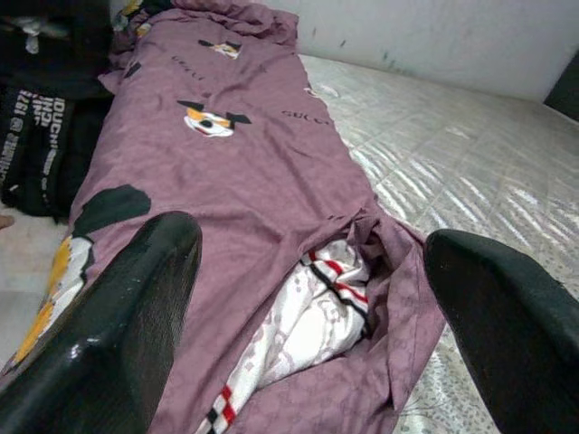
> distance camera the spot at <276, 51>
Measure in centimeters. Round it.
112
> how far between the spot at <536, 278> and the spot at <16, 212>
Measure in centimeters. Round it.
114
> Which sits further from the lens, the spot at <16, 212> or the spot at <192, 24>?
spot at <192, 24>
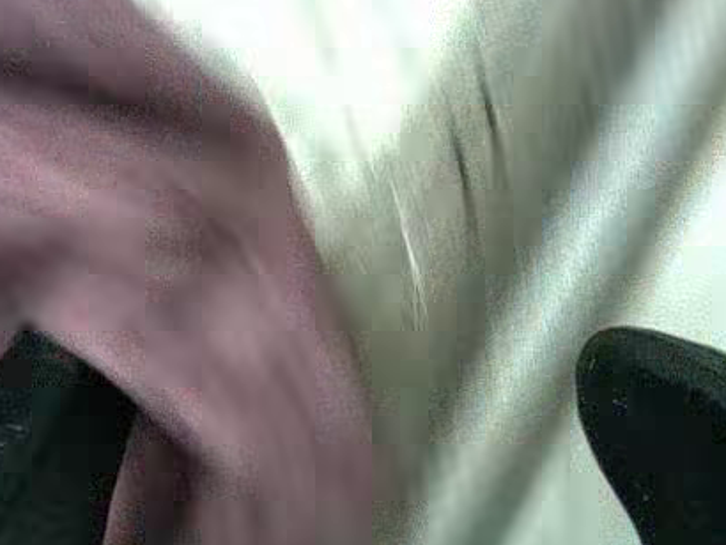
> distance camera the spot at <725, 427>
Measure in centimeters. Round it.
7
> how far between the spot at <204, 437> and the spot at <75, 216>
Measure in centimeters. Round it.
3
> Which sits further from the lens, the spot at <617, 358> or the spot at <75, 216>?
spot at <617, 358>
